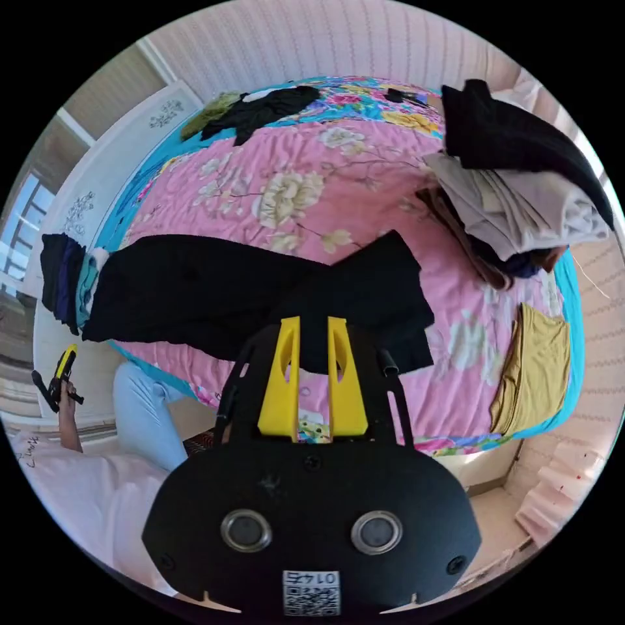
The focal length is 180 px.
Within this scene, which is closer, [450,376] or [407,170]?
[450,376]

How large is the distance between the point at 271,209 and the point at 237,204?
0.112 metres

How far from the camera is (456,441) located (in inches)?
9.54

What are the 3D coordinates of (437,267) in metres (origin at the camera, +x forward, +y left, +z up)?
(0.292, -0.239, 0.096)

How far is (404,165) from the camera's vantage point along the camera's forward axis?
336mm

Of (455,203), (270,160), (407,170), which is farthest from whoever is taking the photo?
(270,160)

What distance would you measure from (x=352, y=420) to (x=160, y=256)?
1.951ft

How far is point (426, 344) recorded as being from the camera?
0.903 feet

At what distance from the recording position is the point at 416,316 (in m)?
0.279

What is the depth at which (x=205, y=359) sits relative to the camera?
1.104ft

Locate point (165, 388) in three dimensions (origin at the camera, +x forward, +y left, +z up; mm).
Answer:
(474, 485, -236)

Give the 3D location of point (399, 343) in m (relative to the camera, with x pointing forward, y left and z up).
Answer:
(0.280, -0.145, -0.041)

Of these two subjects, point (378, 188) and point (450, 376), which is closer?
point (450, 376)

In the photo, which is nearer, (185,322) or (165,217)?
(185,322)

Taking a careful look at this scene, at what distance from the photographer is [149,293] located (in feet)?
1.242

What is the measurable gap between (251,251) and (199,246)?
16.1 cm

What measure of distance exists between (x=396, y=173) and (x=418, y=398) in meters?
0.496

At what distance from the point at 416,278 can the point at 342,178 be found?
0.292 m

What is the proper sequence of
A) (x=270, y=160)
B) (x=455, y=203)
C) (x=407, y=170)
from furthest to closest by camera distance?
1. (x=270, y=160)
2. (x=407, y=170)
3. (x=455, y=203)

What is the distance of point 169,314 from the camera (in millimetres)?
359

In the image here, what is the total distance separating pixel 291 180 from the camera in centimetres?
38.7

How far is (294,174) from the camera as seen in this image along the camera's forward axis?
1.277ft

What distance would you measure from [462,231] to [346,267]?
10.62 inches
